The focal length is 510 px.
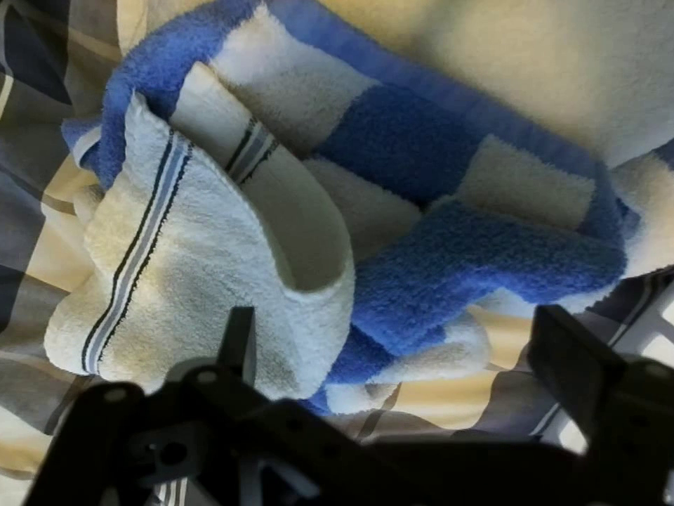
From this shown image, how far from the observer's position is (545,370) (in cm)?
15.7

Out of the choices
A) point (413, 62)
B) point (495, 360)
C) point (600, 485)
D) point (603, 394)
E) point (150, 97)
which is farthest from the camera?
point (495, 360)

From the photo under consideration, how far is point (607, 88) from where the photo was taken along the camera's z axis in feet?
0.877

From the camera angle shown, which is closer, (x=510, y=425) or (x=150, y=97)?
(x=150, y=97)

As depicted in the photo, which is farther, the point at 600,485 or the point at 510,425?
the point at 510,425

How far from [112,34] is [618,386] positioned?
1.153 ft

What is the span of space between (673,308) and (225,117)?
0.361 m

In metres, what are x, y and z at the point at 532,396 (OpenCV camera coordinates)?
(0.168, 0.124, 0.459)

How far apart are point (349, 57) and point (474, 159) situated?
8.2 centimetres

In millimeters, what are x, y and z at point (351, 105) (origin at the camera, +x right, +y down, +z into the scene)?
(6, -68, 237)

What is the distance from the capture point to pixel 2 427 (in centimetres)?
44.4

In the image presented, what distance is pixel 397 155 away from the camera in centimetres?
24.7

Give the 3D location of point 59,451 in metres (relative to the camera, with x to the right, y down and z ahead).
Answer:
(-0.049, 0.035, 0.087)

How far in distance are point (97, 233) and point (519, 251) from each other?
0.228 meters

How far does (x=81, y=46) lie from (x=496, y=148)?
0.915ft

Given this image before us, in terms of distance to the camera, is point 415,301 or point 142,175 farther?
point 142,175

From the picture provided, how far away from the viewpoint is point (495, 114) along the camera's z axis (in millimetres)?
249

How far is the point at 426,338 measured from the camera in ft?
0.786

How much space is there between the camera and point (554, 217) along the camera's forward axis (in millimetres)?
263

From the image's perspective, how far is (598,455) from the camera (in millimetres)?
86

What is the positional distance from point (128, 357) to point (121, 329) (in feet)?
0.055

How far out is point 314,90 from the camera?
22.9 centimetres

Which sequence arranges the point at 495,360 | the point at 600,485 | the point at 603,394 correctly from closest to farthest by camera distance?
the point at 600,485 → the point at 603,394 → the point at 495,360
